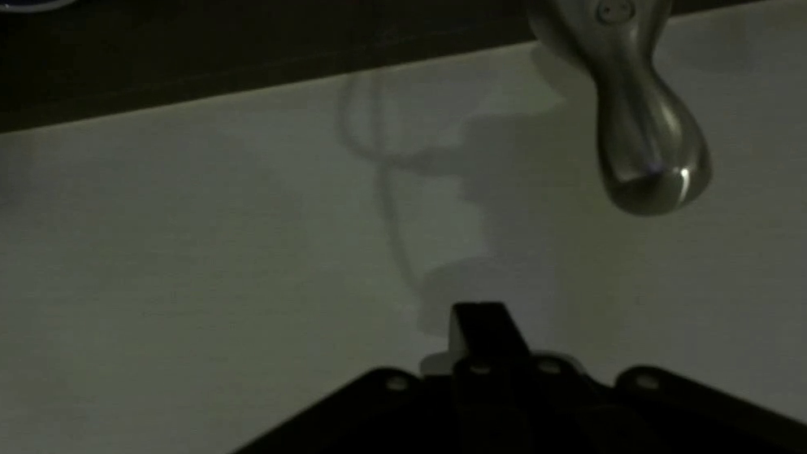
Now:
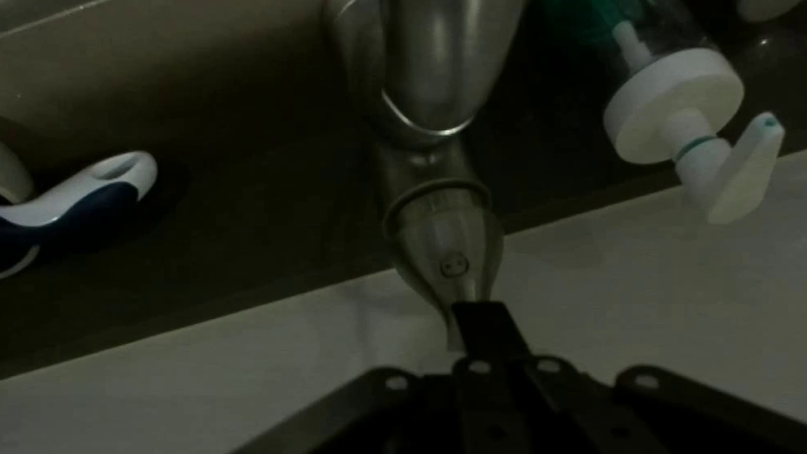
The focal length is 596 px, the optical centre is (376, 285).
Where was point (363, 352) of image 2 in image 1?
[450, 143]
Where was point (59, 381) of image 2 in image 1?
[118, 135]
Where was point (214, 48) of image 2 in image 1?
out of view
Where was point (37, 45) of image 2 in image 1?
out of view
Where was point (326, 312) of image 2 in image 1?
[414, 93]
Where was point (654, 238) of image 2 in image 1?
out of view
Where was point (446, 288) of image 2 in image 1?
[598, 36]
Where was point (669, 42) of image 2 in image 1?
out of view
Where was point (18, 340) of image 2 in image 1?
[74, 83]
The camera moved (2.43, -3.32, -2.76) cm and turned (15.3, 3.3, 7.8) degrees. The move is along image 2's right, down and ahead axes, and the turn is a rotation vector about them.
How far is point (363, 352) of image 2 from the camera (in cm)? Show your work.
In image 1: (450, 143)
Lens distortion: small
With the camera's turn undone = (450, 143) rotated by (-15.3, -3.3, -7.8) degrees = (405, 299)
Disparity in y = 299 − 352 = -53 px
Pixels from centre = 299 − 285 = 14 px
Depth = (focal length × move down − pixels from centre × move ahead) ÷ disparity = (596 × (-3.32) − 14 × (-2.76)) ÷ (-53) = (-1978.72 − (-38.64)) ÷ (-53) = -1940.08 ÷ (-53) = 36.6 cm
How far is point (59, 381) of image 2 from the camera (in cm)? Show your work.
In image 1: (118, 135)
Lens distortion: small
With the camera's turn undone = (118, 135) rotated by (-15.3, -3.3, -7.8) degrees = (75, 334)
Disparity in y = 334 − 381 = -47 px
Pixels from centre = 334 − 285 = 49 px
Depth = (focal length × move down − pixels from centre × move ahead) ÷ disparity = (596 × (-3.32) − 49 × (-2.76)) ÷ (-47) = (-1978.72 − (-135.24)) ÷ (-47) = -1843.48 ÷ (-47) = 39.2 cm
